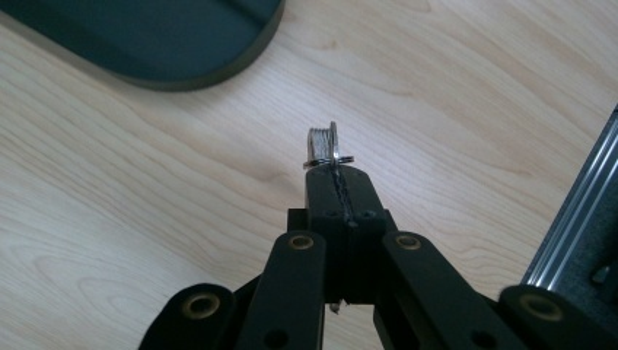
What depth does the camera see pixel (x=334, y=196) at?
9.6 cm
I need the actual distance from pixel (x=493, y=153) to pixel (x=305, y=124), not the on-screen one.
14.4 cm
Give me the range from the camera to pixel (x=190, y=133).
20.9 cm
